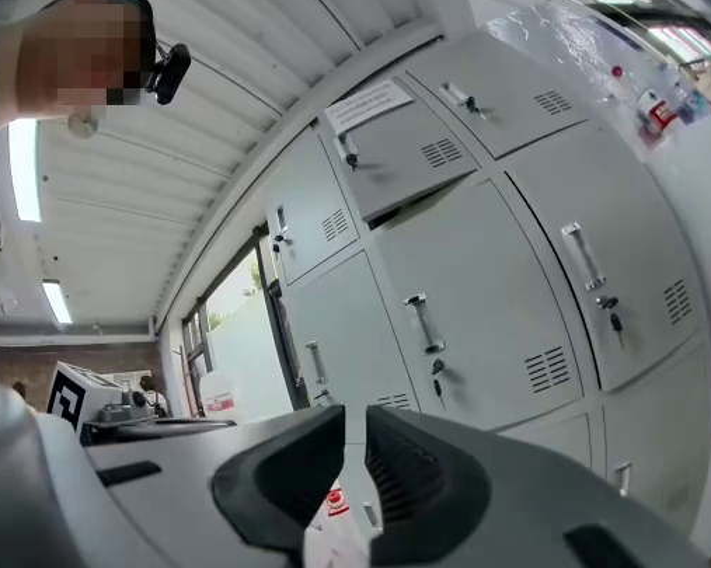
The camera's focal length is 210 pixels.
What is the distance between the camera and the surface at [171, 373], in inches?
~116.6 in

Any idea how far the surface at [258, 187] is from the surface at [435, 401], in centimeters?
~197.4 cm

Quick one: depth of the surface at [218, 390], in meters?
~1.205 m

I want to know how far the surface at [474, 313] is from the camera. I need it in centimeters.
~33.4 cm

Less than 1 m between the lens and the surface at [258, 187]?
No

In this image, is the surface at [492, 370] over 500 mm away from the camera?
No

